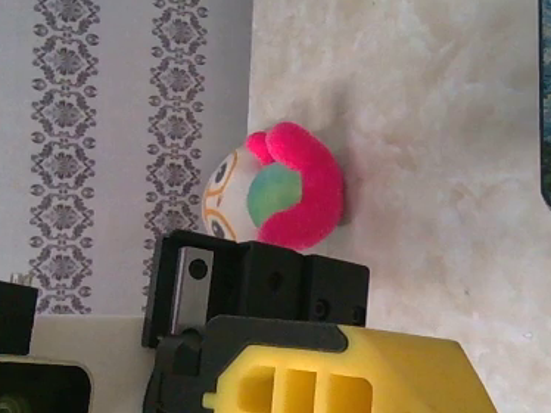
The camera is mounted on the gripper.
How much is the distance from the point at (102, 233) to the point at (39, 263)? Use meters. 0.080 meters
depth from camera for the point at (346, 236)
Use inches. 20.7 inches
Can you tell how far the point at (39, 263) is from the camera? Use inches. 27.0 inches
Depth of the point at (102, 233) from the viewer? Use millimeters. 720 millimeters
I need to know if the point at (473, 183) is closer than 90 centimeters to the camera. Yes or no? yes
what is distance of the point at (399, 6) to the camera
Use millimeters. 476 millimeters
